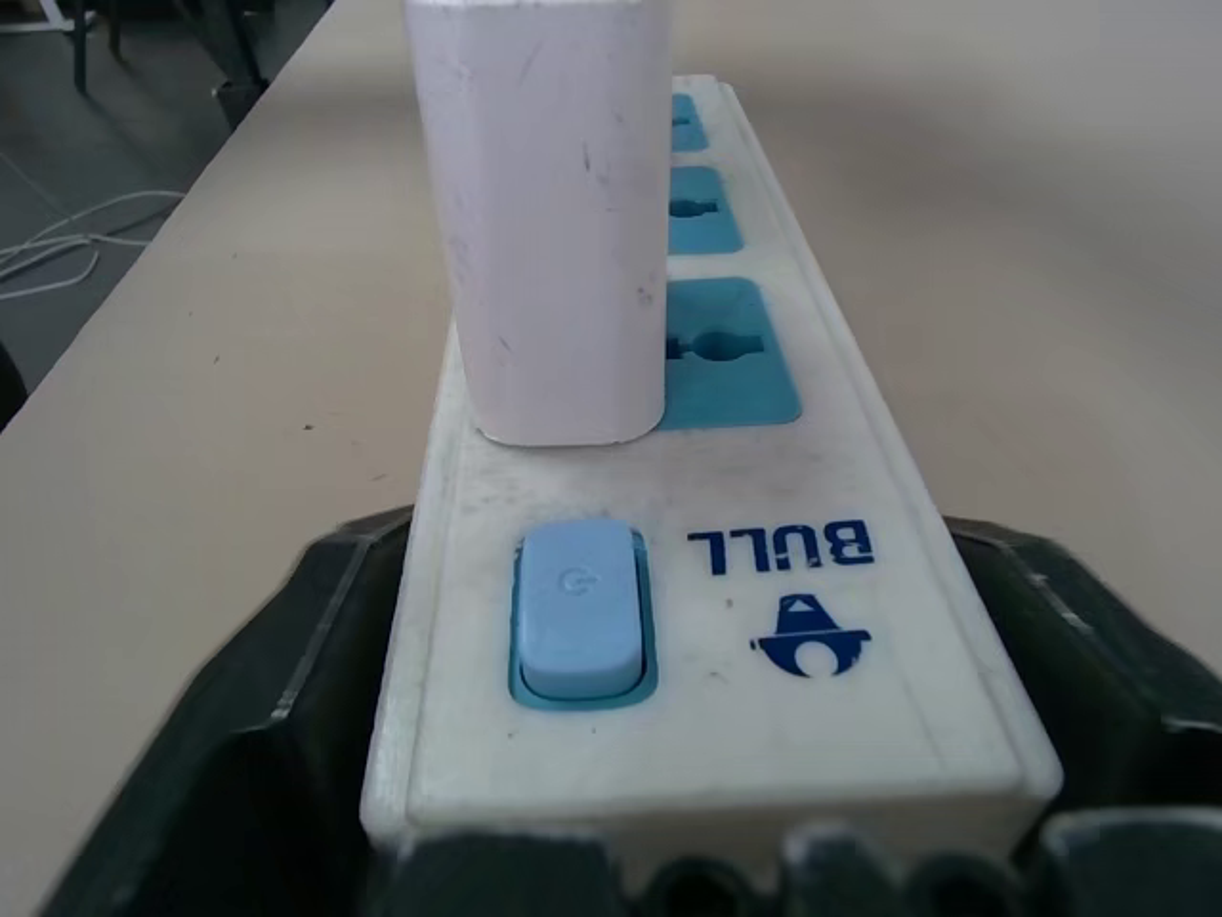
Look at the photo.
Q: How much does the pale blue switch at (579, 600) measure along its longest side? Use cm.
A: 1.7 cm
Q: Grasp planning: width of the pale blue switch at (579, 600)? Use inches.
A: 0.4 in
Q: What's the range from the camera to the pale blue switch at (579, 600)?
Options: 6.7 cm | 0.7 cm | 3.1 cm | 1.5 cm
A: 6.7 cm
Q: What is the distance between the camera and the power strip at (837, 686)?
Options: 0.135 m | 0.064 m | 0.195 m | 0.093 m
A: 0.064 m
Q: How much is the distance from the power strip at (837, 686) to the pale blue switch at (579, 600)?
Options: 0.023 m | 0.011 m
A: 0.023 m
